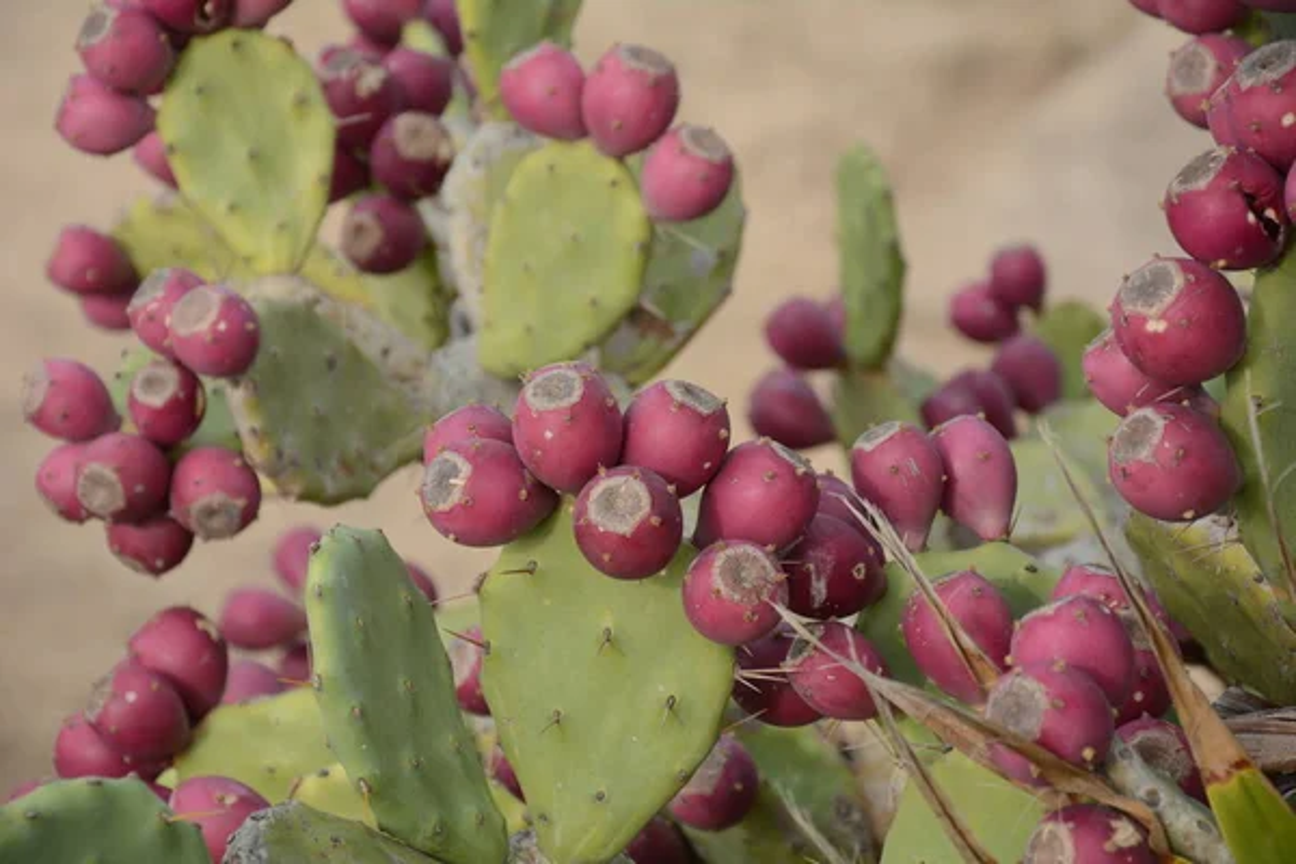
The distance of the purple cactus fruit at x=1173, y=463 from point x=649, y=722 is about 219 mm.
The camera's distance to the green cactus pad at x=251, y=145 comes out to 1516 mm.
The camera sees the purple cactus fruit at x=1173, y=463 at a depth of 1030 mm.
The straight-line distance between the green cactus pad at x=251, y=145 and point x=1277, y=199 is 654 mm.
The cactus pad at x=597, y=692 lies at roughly 1085 mm from the camera.
